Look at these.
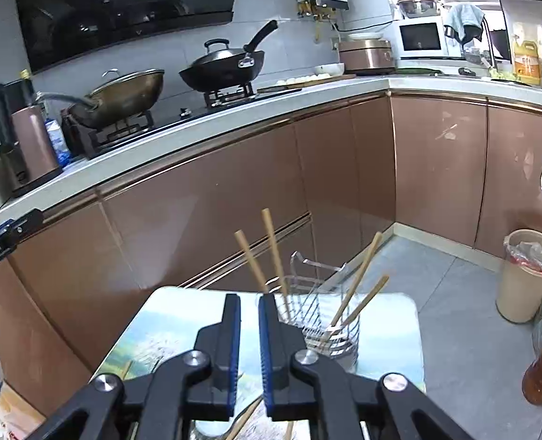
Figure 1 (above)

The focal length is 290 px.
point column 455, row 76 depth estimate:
1022 mm
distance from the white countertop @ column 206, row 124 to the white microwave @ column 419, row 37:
1423 mm
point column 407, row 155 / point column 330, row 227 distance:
530 mm
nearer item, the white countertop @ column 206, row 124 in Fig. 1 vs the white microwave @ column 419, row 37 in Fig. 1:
The white countertop
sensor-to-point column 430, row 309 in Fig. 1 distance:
981 mm
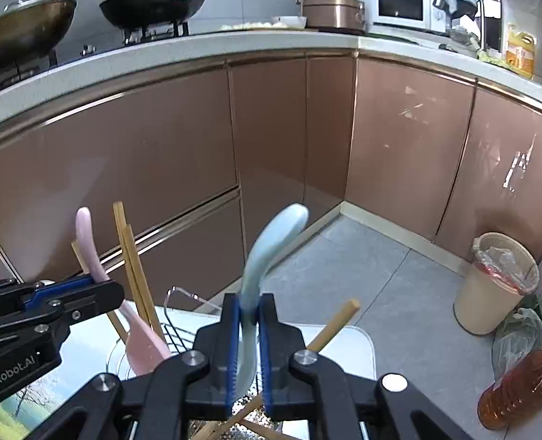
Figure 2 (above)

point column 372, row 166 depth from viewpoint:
1108 mm
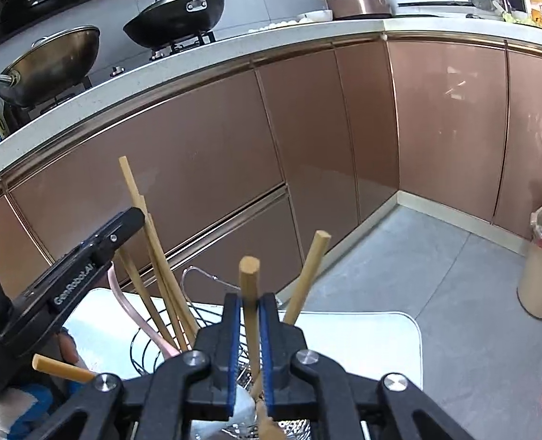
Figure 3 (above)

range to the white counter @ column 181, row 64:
478 mm
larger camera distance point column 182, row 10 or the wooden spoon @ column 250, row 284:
Point column 182, row 10
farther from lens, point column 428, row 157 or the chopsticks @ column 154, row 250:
Point column 428, row 157
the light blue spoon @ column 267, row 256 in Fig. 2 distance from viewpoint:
98 mm
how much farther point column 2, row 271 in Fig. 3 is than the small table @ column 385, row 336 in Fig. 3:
59 mm
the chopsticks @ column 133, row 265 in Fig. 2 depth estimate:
204 mm
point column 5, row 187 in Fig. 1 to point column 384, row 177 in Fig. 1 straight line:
1371 mm
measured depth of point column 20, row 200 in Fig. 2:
352 mm
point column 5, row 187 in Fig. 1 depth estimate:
466 mm
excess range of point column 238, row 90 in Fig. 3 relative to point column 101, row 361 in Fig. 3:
223 mm
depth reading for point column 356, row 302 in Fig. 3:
899 mm
